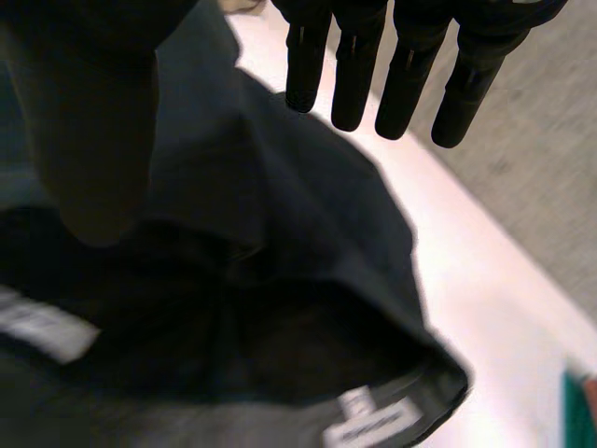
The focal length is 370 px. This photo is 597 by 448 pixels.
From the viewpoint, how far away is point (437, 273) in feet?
1.403

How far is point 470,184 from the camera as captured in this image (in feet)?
2.269

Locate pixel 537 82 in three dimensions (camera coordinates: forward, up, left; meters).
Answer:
(0.590, 0.225, -0.394)

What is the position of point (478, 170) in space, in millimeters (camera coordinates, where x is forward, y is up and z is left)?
(676, 94, -338)

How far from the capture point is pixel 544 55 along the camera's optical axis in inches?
22.71

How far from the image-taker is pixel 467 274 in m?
0.469

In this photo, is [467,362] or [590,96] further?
[590,96]

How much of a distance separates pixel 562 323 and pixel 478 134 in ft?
1.109

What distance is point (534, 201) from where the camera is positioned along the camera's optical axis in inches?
25.10

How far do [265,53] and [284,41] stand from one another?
0.353 feet

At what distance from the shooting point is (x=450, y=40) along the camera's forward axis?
2.123 ft

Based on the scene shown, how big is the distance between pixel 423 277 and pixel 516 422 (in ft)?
0.505

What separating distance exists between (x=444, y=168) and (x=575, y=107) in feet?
0.713

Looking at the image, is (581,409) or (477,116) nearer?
(581,409)

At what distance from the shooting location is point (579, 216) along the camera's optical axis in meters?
0.605

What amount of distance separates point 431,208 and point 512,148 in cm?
23.2

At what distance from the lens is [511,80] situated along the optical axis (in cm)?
61.1

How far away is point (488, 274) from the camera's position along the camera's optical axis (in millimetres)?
505

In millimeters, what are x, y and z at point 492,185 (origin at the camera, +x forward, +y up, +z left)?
(669, 65, -360)

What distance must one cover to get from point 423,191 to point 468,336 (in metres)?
0.243

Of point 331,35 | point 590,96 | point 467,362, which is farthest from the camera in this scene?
point 331,35

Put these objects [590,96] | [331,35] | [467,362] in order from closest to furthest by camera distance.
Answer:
[467,362], [590,96], [331,35]

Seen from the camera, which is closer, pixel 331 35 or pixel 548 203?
pixel 548 203
